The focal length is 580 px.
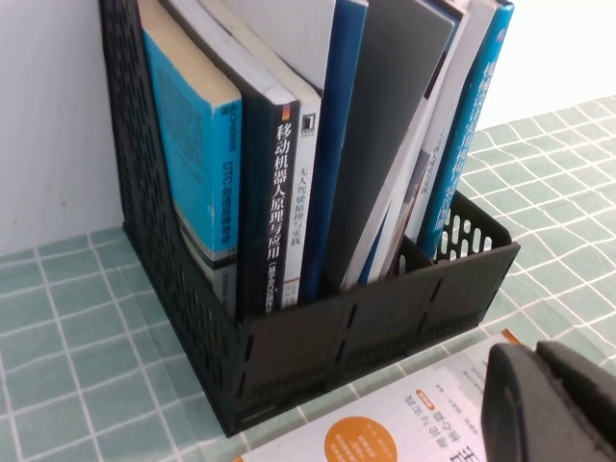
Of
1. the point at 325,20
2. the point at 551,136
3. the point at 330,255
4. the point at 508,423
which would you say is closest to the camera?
the point at 508,423

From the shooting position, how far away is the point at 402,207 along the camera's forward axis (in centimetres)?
42.9

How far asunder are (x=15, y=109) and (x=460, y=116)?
13.90 inches

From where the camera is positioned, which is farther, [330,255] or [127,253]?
[127,253]

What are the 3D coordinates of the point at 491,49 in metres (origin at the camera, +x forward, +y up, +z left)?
(0.390, 0.124, -0.119)

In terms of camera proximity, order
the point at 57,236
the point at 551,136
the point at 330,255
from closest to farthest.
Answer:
the point at 330,255 → the point at 57,236 → the point at 551,136

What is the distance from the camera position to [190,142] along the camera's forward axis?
35.5cm

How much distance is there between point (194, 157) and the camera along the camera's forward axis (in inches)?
13.96

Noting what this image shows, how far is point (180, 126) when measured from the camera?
1.186 ft

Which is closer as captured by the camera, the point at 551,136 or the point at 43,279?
the point at 43,279

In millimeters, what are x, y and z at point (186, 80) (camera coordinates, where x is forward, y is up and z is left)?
(330, 88, 70)

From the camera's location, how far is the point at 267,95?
0.305m

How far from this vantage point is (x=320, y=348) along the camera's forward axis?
0.425 m

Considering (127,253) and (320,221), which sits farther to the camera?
(127,253)

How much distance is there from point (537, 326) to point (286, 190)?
0.346 m

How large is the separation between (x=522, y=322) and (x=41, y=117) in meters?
0.474

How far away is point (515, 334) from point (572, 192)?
29.2cm

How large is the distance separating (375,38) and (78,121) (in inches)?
11.45

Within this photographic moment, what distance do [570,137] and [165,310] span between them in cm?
66.4

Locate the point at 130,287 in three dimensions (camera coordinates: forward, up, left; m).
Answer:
(0.548, -0.047, 0.168)

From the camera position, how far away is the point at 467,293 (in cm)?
49.5

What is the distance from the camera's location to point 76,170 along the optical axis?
1.787ft

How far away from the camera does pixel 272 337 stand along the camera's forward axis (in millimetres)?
378
